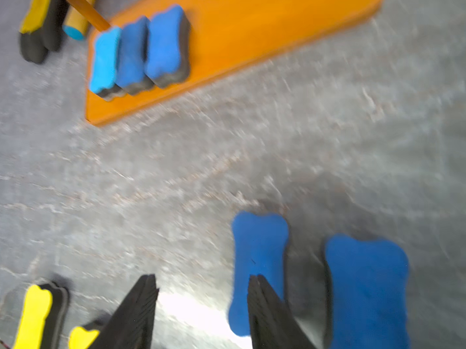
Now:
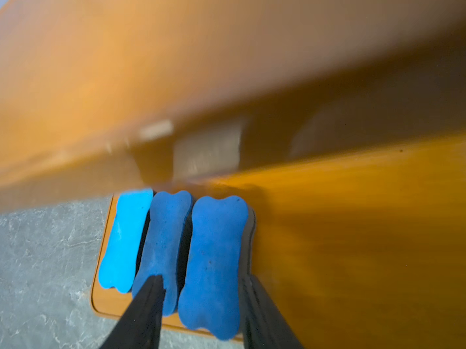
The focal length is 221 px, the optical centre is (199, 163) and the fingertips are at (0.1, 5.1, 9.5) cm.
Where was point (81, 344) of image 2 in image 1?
[85, 150]
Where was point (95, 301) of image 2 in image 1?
[90, 117]
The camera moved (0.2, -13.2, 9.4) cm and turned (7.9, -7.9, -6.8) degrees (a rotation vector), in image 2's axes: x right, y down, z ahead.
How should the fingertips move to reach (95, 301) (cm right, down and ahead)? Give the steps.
Same point in image 1: (90, 117)
Lens distortion: small, but non-square pixels can throw off triangulation
Estimated depth ≈ 19.2 cm
Right of the camera ≈ -9.0 cm
Down from the camera ≈ 11.2 cm
From the fingertips = (right, down, depth) - fingertips = (-9.0, 11.2, 19.2) - (0.1, 5.1, 9.5) = (-9.1, 6.1, 9.7) cm
Between the fingers? no
